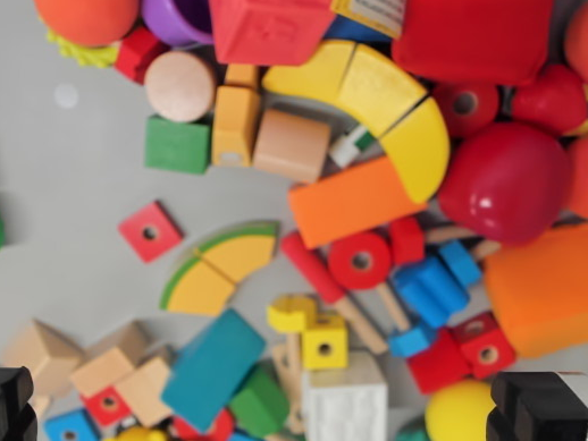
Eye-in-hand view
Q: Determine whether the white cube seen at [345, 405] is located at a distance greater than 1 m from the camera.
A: No
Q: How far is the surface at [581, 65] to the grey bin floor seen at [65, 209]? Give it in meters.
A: 0.356
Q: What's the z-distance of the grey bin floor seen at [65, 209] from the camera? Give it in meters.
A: 0.427
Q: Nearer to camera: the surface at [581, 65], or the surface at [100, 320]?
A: surface at [581, 65]
